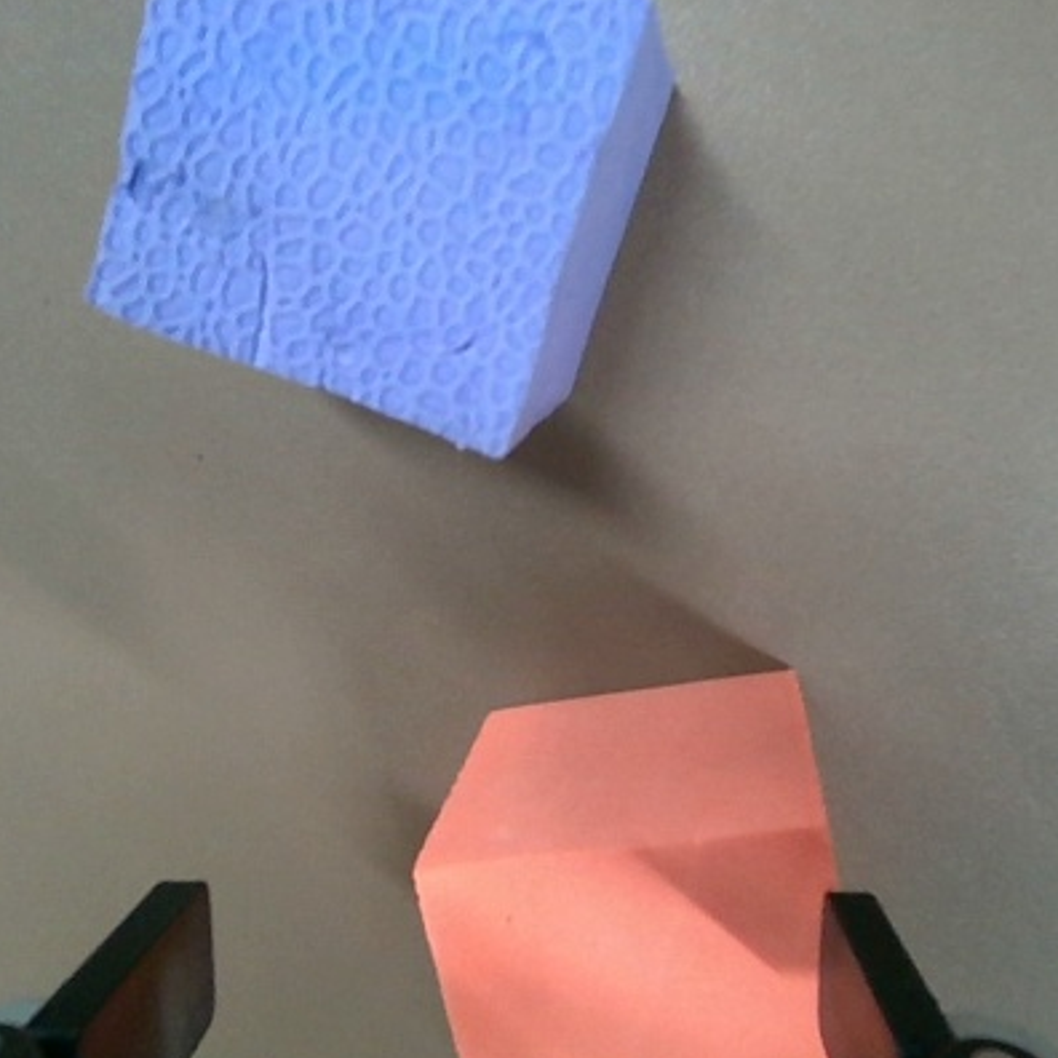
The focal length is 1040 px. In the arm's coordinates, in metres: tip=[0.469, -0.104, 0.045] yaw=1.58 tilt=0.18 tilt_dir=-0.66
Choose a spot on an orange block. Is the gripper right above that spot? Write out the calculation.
Orange block: at (642, 944)
Going straight down, the gripper lands at: (517, 942)
Gap right in the picture ≈ 0.020 m
Gap up in the picture ≈ 0.005 m
Picture right, in the arm's axes = (cos(yaw), sin(yaw)) = (cos(1.58), sin(1.58)) = (-0.009, 1.000)
Picture up, in the arm's axes = (-sin(yaw), cos(yaw)) = (-1.000, -0.009)
Move = gap right × picture right + gap up × picture up = 0.020 × (-0.009, 1.000) + 0.005 × (-1.000, -0.009) = (-0.005, 0.020) m
Target = tip + move = (0.469, -0.104) + (-0.005, 0.020) = (0.464, -0.084) m
Distance to move = √((-0.005)² + 0.020²) = 0.021 m
Lined up (within 0.02 m)? 0.021 ≥ 0.02, so no
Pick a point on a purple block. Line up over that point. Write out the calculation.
Purple block: at (372, 164)
Going straight down, the gripper lands at: (517, 942)
Gap right in the picture ≈ -0.012 m
Gap up in the picture ≈ 0.116 m
Picture right, in the arm's axes = (cos(yaw), sin(yaw)) = (cos(1.58), sin(1.58)) = (-0.009, 1.000)
Picture up, in the arm's axes = (-sin(yaw), cos(yaw)) = (-1.000, -0.009)
Move = gap right × picture right + gap up × picture up = -0.012 × (-0.009, 1.000) + 0.116 × (-1.000, -0.009) = (-0.116, -0.013) m
Target = tip + move = (0.469, -0.104) + (-0.116, -0.013) = (0.353, -0.117) m
Distance to move = √((-0.116)² + (-0.013)²) = 0.117 m
Already lined up (within 0.02 m)? 0.117 ≥ 0.02, so no
